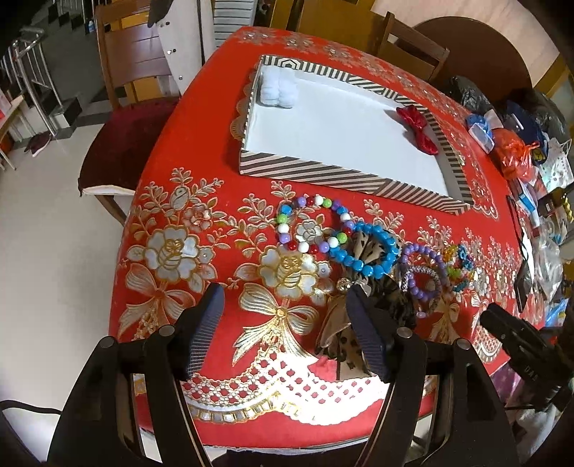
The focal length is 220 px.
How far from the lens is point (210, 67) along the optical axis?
0.283 metres

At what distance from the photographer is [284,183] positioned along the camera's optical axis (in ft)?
0.720

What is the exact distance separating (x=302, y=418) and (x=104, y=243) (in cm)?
112.4

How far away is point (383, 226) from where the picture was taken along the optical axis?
0.744 feet

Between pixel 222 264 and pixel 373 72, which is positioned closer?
pixel 222 264

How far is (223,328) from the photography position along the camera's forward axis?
0.159 m

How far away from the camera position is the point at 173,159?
20.4 cm

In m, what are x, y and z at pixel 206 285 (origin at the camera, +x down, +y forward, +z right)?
(0.041, 0.168, -0.063)

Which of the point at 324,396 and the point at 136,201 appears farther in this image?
the point at 136,201

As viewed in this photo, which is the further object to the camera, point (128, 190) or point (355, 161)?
point (128, 190)

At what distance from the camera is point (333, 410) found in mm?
148

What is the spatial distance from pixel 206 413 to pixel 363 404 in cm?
14.1

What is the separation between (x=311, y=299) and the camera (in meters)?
0.182

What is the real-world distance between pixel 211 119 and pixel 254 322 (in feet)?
0.757

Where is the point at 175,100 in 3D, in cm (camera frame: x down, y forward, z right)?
(-51.7, 65.8, -41.7)

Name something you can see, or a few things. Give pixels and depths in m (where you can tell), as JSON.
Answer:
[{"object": "striped tray", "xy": [344, 176], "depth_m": 0.204}, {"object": "blue bead bracelet", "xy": [365, 251]}, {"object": "red bow", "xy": [418, 129], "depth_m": 0.297}, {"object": "multicolour bead bracelet", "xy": [310, 226]}, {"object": "white pom-pom", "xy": [278, 89], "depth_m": 0.233}]

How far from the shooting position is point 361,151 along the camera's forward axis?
0.854 feet

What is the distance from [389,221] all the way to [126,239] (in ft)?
0.896
